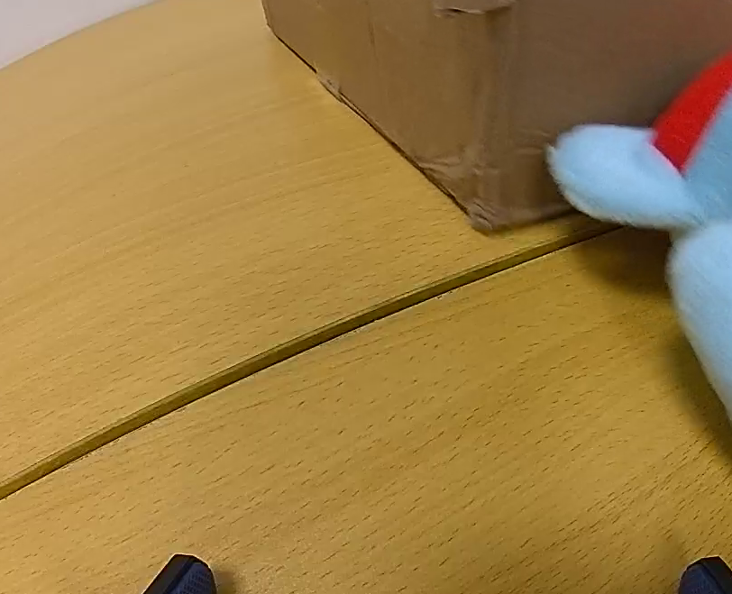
**Question:** At what distance from the camera does the spot at pixel (367, 420) appear in mm? No need to be exact.
**Answer:** 142

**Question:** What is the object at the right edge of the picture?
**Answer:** It is a light blue plush toy with a red part, only partly in view.

**Question:** What distance is the spot at pixel (433, 267) from the camera at in mm? No need to be exact.
**Answer:** 180

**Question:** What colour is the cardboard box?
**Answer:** The cardboard box is brown.

**Question:** Out of the spot at pixel (571, 269) and the spot at pixel (64, 515), which one is the farther away?
**Answer:** spot at pixel (571, 269)

**Question:** Please determine whether the table at pixel (141, 284) is closer to the camera than the spot at pixel (407, 507). (yes/no)
**Answer:** No.

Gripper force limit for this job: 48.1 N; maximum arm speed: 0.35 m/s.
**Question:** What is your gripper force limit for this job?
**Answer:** My gripper force limit for this job is 48.1 N.

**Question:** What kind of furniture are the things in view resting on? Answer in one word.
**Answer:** Table

